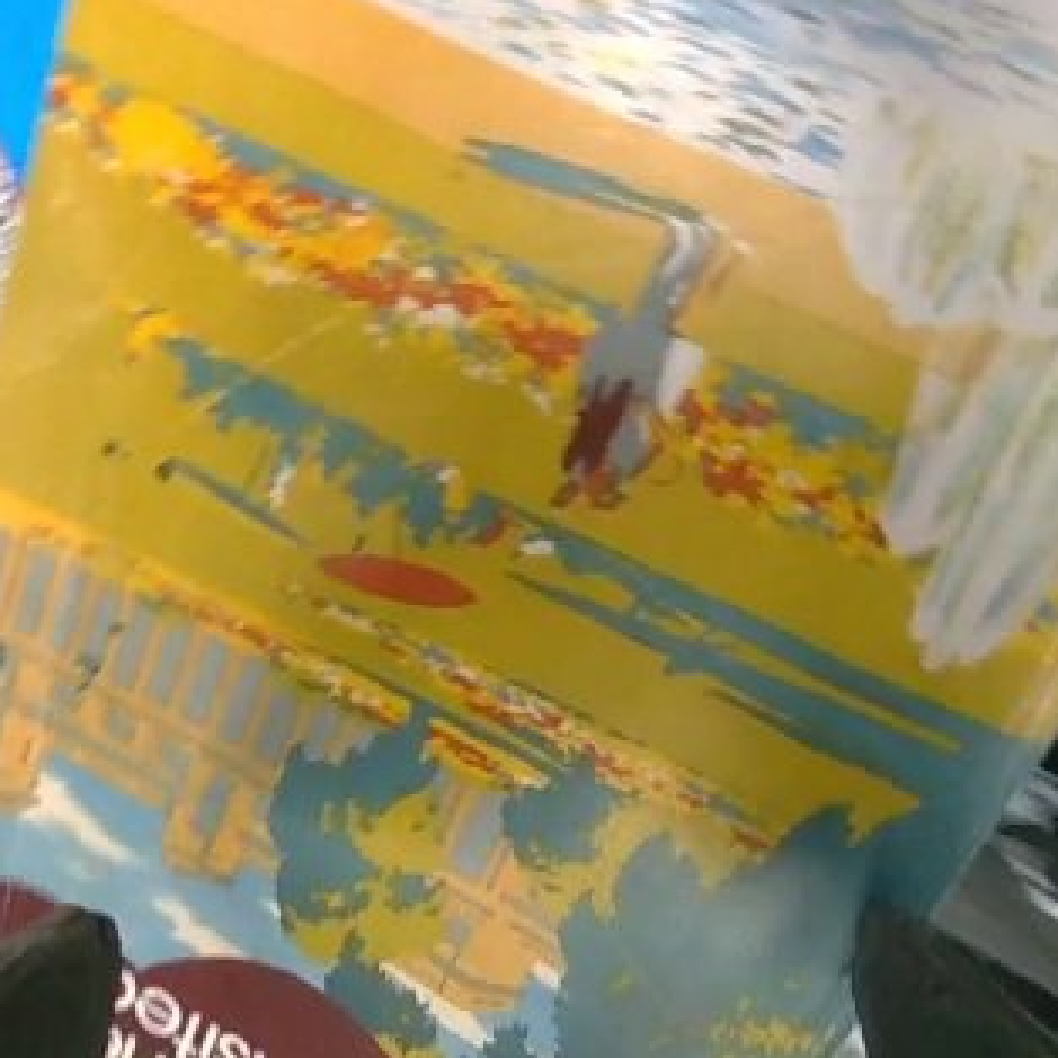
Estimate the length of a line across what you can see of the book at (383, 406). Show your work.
Physical span ≈ 12.2 cm
Endpoints: (36, 178), (998, 812)
Apparent span = √((998 - 36)² + (812 - 178)²) = 1152 px
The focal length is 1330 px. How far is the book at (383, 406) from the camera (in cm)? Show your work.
Distance = focal length · physical span / apparent span = 1330 · 12.2 / 1152 = 14.1 cm
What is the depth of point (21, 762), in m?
0.166
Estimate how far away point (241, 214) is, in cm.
13.7
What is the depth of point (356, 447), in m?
0.141
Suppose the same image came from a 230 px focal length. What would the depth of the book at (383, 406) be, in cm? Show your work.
Distance = focal length · physical span / apparent span = 230 · 12.2 / 1152 = 2.4 cm
